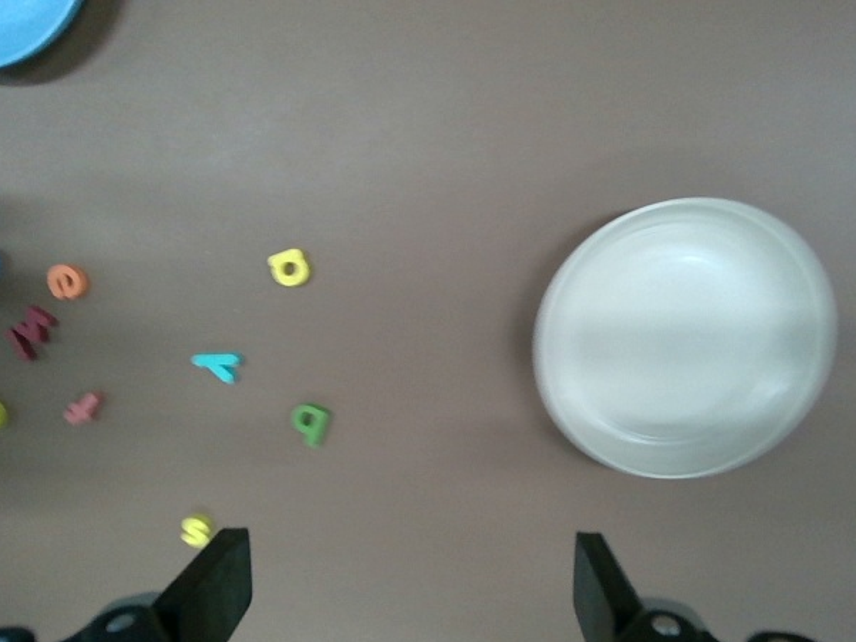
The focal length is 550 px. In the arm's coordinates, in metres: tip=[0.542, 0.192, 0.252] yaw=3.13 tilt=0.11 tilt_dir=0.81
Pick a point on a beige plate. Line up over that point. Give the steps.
Beige plate: at (685, 338)
Going straight down, the gripper lands at: (460, 357)
Offset right in the picture: about 0.163 m
Offset up in the picture: about 0.016 m
Picture right, in the arm's axes = (cos(yaw), sin(yaw)) = (cos(3.13), sin(3.13)) = (-1.000, 0.012)
Picture up, in the arm's axes = (-sin(yaw), cos(yaw)) = (-0.012, -1.000)
Move = offset right * picture right + offset up * picture up = 0.163 * (-1.000, 0.012) + 0.016 * (-0.012, -1.000) = (-0.163, -0.014) m
Goal = tip + move = (0.542, 0.192) + (-0.163, -0.014) = (0.379, 0.178) m
Length of the move = sqrt((-0.163)^2 + (-0.014)^2) = 0.164 m
Lined up before moving (within 0.02 m)? 0.164 >= 0.02, so no
